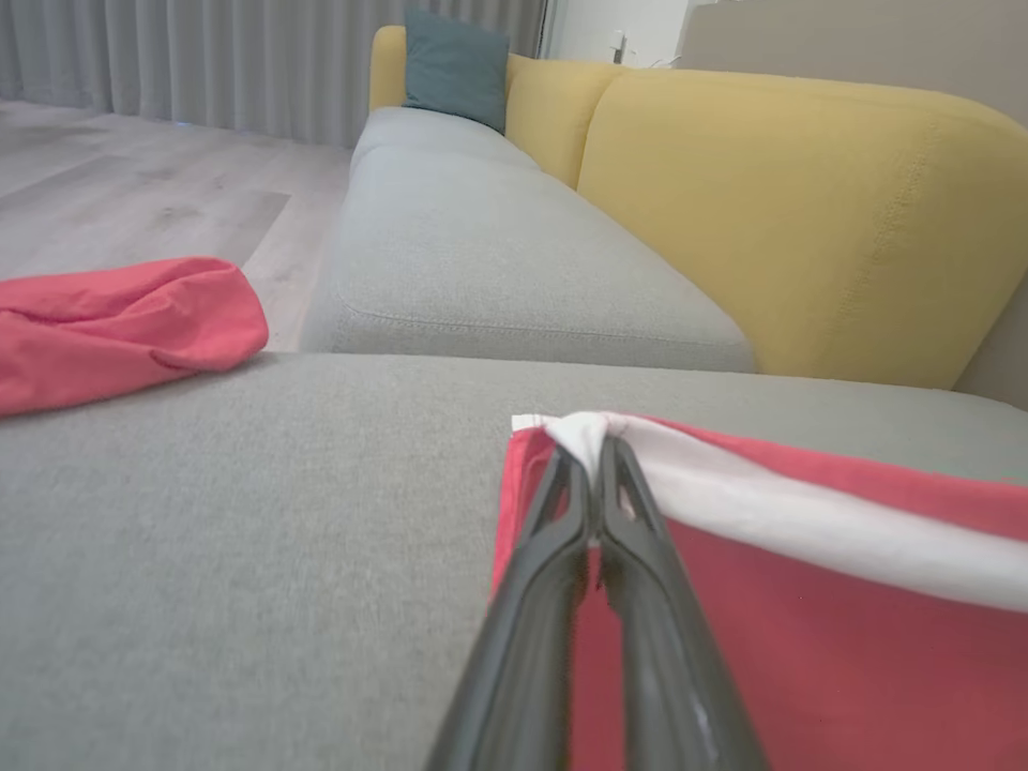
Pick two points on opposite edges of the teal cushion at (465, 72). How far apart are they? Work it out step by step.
Actual size: about 43.1 cm
Opposite edges: (407, 56), (504, 83)
Size in pixels = sqrt((504 - 407)^2 + (83 - 56)^2) = 101 px
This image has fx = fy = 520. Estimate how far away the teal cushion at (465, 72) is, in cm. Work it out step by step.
Depth = focal length * actual size / size in pixels = 520 * 43.1 / 101 = 221.9 cm
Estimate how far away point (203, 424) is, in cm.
27.2
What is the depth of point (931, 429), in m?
0.465
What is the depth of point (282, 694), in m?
0.168
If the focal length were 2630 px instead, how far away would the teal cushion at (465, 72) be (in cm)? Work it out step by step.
Depth = focal length * actual size / size in pixels = 2630 * 43.1 / 101 = 1122.3 cm
